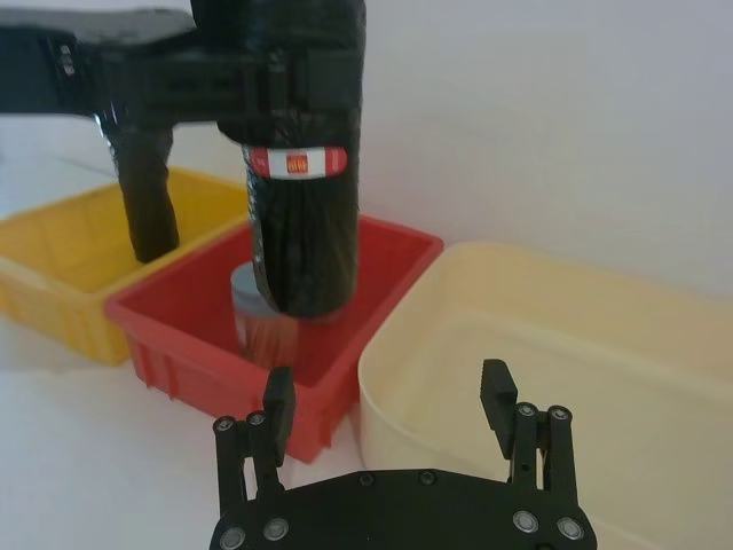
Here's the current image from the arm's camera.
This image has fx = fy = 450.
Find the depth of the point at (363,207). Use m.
0.52 meters.
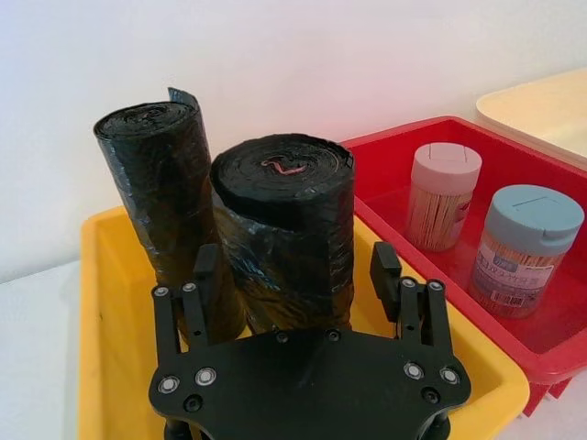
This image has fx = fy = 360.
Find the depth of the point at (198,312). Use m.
0.14 meters.
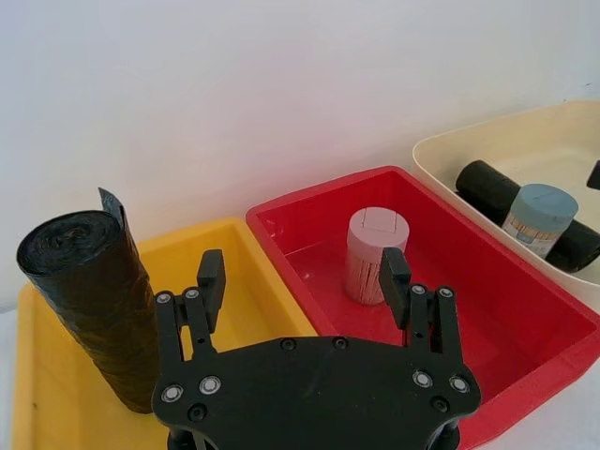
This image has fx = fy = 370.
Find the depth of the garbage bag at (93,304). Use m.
0.19 meters.
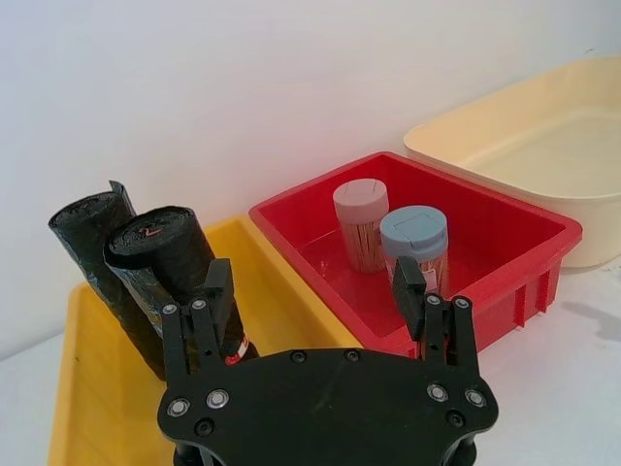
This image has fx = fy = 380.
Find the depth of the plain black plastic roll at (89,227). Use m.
0.24 meters.
